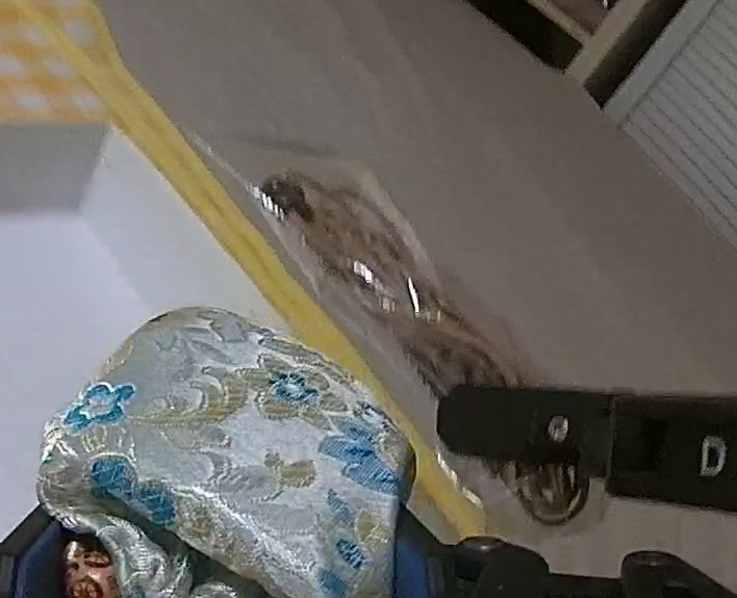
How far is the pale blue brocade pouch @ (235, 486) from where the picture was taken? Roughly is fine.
118 mm

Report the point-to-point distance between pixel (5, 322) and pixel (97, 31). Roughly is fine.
311 mm

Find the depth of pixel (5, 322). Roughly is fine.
279 mm

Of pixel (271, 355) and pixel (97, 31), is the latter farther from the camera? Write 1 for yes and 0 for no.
1

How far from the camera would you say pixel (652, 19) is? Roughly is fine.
1199 mm

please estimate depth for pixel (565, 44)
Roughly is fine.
1289 mm

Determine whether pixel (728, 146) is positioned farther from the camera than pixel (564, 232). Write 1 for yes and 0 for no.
1

